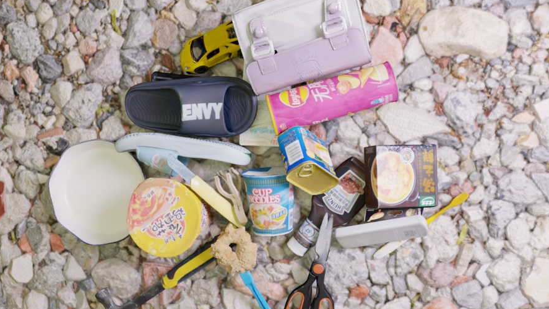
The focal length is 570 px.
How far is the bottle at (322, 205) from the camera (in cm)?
99.2
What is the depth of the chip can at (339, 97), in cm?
94.8
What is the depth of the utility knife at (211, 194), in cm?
99.9
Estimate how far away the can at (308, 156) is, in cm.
95.0
